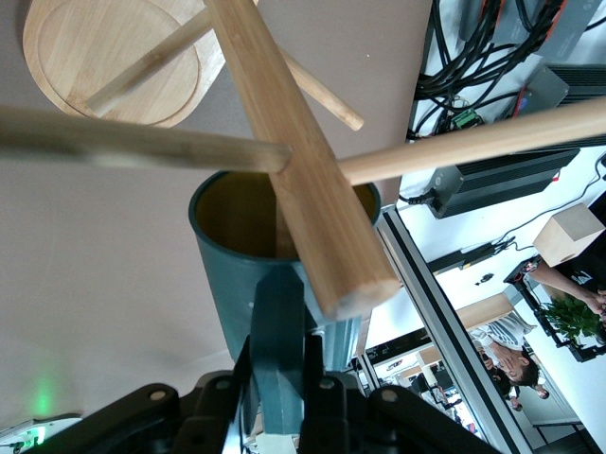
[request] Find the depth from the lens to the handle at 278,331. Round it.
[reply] 12 centimetres.
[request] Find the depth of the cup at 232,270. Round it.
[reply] 13 centimetres.
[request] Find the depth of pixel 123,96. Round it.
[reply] 19 centimetres.
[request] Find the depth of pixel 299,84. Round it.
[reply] 21 centimetres.
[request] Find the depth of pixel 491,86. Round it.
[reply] 50 centimetres.
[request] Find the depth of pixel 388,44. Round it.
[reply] 39 centimetres.
